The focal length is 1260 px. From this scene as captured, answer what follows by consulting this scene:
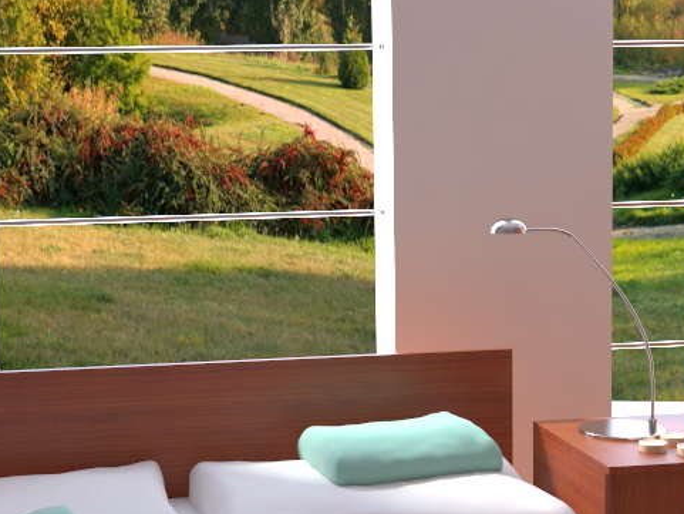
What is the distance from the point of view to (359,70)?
4873mm

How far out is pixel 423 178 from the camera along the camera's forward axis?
2833 mm

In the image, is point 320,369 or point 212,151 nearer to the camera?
point 320,369

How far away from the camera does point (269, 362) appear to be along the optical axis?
8.34 feet

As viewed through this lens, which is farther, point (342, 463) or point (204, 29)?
point (204, 29)

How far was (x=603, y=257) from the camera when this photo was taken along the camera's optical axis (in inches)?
115

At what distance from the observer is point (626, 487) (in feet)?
7.32

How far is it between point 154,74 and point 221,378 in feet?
8.05

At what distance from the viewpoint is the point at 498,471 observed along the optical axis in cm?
227

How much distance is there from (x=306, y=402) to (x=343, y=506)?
1.62 ft

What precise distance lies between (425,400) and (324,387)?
214mm

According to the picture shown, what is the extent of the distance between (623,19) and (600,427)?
275 centimetres

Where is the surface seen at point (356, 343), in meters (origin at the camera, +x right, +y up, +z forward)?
(0.05, -0.34, 4.96)

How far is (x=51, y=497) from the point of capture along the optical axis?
7.15ft

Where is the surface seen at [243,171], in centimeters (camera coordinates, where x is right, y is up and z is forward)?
(-38, 33, 485)

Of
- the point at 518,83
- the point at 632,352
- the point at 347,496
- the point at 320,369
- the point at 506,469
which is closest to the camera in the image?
the point at 347,496

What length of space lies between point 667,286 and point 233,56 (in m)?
1.89

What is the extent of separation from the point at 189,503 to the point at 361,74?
8.97 ft

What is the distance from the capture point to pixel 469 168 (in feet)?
9.36

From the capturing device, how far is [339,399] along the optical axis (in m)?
2.58

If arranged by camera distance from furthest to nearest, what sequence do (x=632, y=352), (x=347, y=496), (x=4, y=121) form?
1. (x=632, y=352)
2. (x=4, y=121)
3. (x=347, y=496)

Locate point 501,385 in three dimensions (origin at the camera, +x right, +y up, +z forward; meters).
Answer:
(0.33, -0.27, 2.64)

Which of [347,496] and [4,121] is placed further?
[4,121]
